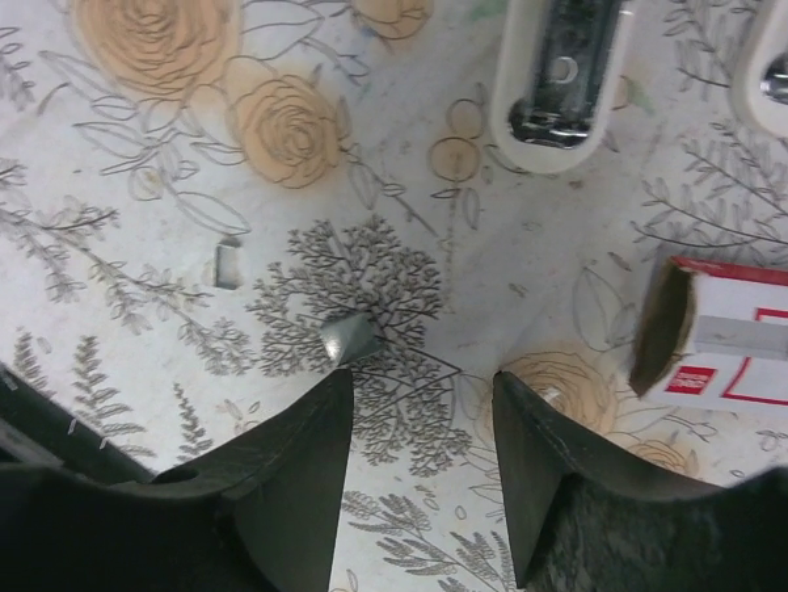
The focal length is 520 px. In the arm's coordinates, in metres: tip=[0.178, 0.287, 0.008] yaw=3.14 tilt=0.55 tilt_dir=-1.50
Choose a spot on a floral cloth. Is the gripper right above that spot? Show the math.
Floral cloth: at (310, 134)
Where the gripper would land: (422, 379)
Error right in the image ≈ -0.028 m
Error up in the image ≈ 0.069 m
Image right, in the arm's axes = (cos(yaw), sin(yaw)) = (cos(3.14), sin(3.14)) = (-1.000, 0.002)
Image up, in the arm's axes = (-sin(yaw), cos(yaw)) = (-0.002, -1.000)
Move = error right * image right + error up * image up = -0.028 * (-1.000, 0.002) + 0.069 * (-0.002, -1.000) = (0.028, -0.069) m
New position = tip + move = (0.178, 0.287) + (0.028, -0.069) = (0.206, 0.218) m
Length of the move = sqrt(0.028^2 + (-0.069)^2) = 0.074 m
Lined up (within 0.02 m)? 0.074 >= 0.02, so no
